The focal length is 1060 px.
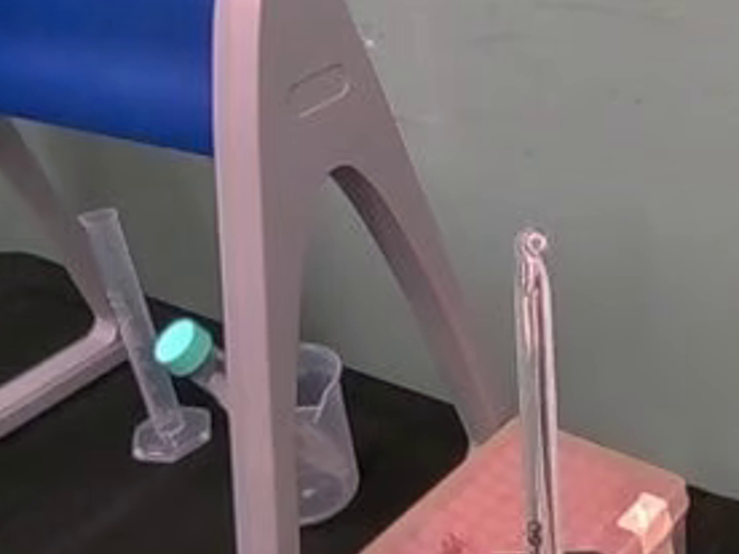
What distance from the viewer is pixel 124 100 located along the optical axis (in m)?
0.38

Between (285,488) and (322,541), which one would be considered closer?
(285,488)

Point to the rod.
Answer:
[528,405]

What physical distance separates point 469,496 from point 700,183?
14.66 inches

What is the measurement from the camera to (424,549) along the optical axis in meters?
0.39

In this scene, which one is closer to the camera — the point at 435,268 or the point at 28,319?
the point at 435,268

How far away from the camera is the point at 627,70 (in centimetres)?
69.5

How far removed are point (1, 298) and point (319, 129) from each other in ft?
1.59

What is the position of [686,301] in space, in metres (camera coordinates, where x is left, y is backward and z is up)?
(-0.232, -0.754, -0.018)

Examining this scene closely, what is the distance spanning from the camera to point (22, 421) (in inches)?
24.30

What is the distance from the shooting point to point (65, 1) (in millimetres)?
390

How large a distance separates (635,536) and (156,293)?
0.96 m

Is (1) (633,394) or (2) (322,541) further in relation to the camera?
(1) (633,394)

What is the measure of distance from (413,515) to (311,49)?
18.1 cm

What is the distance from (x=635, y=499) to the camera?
390mm

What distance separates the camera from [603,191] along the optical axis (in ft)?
2.48

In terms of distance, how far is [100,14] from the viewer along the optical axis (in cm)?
37.8

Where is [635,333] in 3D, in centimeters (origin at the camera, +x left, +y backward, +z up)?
(-20.6, -80.3, -4.3)
